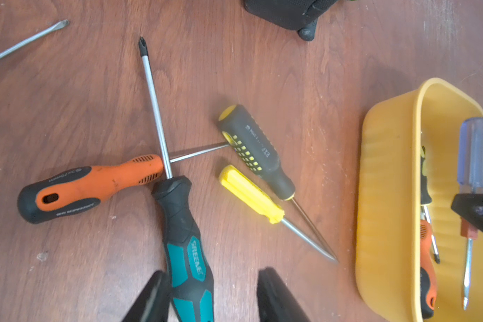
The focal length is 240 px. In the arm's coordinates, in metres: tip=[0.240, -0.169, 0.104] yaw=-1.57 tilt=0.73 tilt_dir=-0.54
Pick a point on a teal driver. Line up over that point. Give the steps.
Teal driver: at (189, 265)
Where the gripper would land: (172, 238)
Gap right in the image ≈ 0.011 m
Gap up in the image ≈ -0.016 m
Image right, in the arm's axes = (cos(yaw), sin(yaw)) = (cos(-1.57), sin(-1.57)) = (0.001, -1.000)
Image up, in the arm's axes = (-sin(yaw), cos(yaw)) = (1.000, 0.001)
Move = gap right × image right + gap up × image up = 0.011 × (0.001, -1.000) + (-0.016) × (1.000, 0.001) = (-0.016, -0.011) m
New position = tip + move = (0.240, -0.169) + (-0.016, -0.011) = (0.224, -0.180) m
Length of the move = √((-0.016)² + (-0.011)²) = 0.019 m
Lined up before moving (within 0.02 m)? 0.019 < 0.02, so yes
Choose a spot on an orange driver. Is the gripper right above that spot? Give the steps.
Orange driver: at (88, 185)
Where the gripper would land: (172, 238)
Gap right in the image ≈ -0.052 m
Gap up in the image ≈ 0.033 m
Image right, in the arm's axes = (cos(yaw), sin(yaw)) = (cos(-1.57), sin(-1.57)) = (0.001, -1.000)
Image up, in the arm's axes = (-sin(yaw), cos(yaw)) = (1.000, 0.001)
Move = gap right × image right + gap up × image up = -0.052 × (0.001, -1.000) + 0.033 × (1.000, 0.001) = (0.033, 0.052) m
New position = tip + move = (0.240, -0.169) + (0.033, 0.052) = (0.273, -0.117) m
Length of the move = √(0.033² + 0.052²) = 0.062 m
Lined up (within 0.02 m)? 0.062 ≥ 0.02, so no
